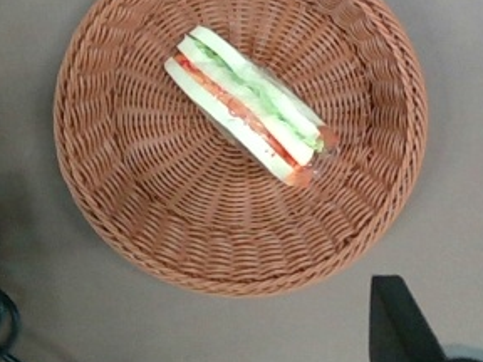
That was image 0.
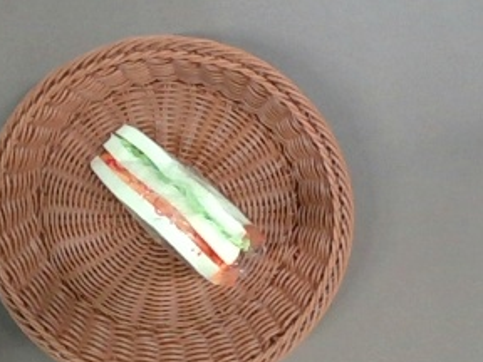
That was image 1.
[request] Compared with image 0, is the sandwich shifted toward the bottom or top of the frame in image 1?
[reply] bottom
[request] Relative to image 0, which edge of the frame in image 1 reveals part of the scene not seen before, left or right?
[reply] right
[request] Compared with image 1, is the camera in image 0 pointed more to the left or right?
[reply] left
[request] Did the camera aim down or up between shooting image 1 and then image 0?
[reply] down
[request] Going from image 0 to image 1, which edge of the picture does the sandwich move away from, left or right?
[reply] right
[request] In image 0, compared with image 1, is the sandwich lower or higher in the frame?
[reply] higher
